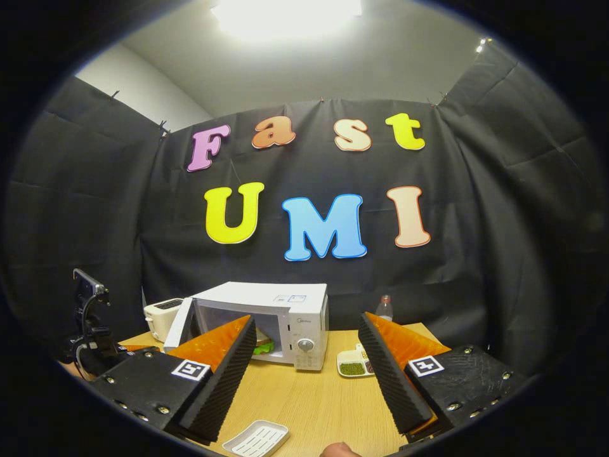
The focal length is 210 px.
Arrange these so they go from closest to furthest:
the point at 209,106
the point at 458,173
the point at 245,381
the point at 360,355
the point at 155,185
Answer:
the point at 245,381, the point at 360,355, the point at 458,173, the point at 155,185, the point at 209,106

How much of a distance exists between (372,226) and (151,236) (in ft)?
3.95

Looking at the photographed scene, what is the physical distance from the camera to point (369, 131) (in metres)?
0.89

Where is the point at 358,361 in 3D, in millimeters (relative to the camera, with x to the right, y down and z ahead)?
(161, 444, 464)

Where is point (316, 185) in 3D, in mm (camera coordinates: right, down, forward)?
(52, -217, 886)

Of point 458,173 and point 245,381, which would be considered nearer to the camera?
point 245,381

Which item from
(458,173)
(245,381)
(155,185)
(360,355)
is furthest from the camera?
(155,185)

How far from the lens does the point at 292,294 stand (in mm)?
618

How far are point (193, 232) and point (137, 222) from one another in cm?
47.9

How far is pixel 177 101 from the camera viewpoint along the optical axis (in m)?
1.64

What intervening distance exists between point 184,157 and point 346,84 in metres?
2.02

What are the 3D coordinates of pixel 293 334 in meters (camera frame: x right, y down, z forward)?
(-0.028, 0.308, 0.454)

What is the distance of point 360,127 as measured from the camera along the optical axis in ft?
2.97

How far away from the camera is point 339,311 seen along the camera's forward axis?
77.9 centimetres

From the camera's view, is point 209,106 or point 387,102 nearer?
point 387,102

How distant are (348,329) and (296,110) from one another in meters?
1.29

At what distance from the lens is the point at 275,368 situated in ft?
1.51

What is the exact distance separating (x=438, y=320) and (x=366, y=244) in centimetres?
53.9

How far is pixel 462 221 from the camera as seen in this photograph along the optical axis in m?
0.73

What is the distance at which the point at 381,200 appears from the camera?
835 millimetres

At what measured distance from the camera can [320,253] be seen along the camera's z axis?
83.5 cm

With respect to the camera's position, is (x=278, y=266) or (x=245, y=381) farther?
(x=278, y=266)

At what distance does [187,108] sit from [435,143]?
8.766 ft
